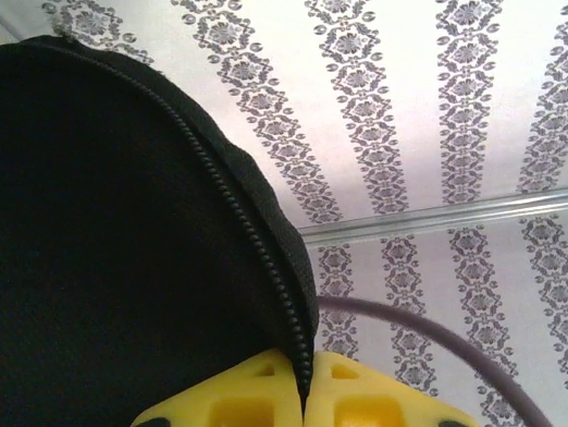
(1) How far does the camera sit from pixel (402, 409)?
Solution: Pixel (402, 409) sits 6.7 centimetres from the camera.
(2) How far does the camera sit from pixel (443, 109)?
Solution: Pixel (443, 109) sits 60.3 centimetres from the camera.
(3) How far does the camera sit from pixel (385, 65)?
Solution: Pixel (385, 65) sits 53.3 centimetres from the camera.
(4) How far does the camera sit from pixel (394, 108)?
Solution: Pixel (394, 108) sits 60.3 centimetres from the camera.
